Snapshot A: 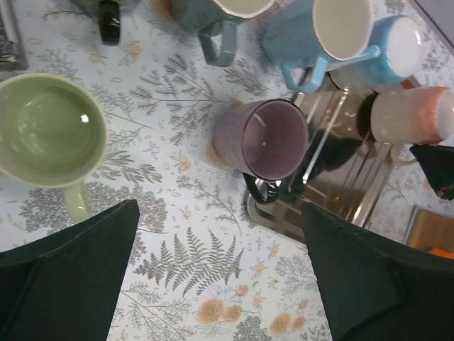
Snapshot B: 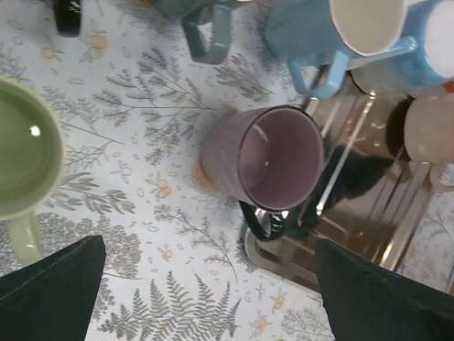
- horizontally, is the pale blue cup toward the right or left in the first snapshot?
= right
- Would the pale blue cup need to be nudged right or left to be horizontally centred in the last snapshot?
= left
